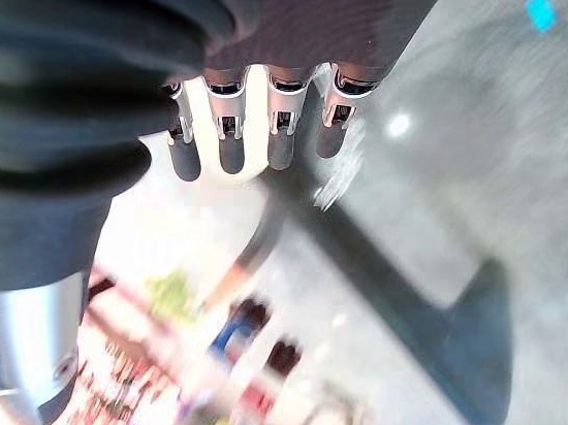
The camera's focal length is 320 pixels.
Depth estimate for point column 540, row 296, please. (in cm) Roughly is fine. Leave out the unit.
75
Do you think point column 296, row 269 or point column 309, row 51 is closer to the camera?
point column 309, row 51
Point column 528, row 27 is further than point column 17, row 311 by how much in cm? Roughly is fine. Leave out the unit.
45
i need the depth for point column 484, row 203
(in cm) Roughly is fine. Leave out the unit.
70
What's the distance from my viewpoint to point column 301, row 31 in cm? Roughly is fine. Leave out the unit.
7
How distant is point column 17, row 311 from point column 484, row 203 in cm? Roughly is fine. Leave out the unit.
78
